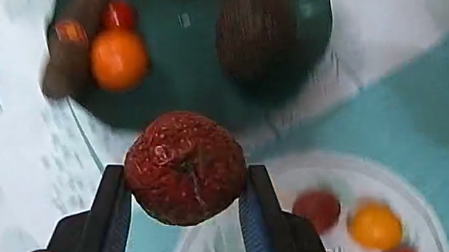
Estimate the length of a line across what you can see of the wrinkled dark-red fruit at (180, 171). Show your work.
True size: about 2.9 cm
Endpoints: (140, 204), (229, 133)
Size in pixels = sqrt((229 - 140)^2 + (204 - 133)^2) = 114 px
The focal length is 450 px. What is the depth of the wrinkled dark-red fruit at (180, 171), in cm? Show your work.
Depth = focal length * true size / size in pixels = 450 * 2.9 / 114 = 11.4 cm
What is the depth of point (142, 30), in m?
0.385
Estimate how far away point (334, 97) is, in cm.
33.5
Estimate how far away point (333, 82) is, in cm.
34.1
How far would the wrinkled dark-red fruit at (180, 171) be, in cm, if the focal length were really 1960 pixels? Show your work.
Depth = focal length * true size / size in pixels = 1960 * 2.9 / 114 = 49.9 cm
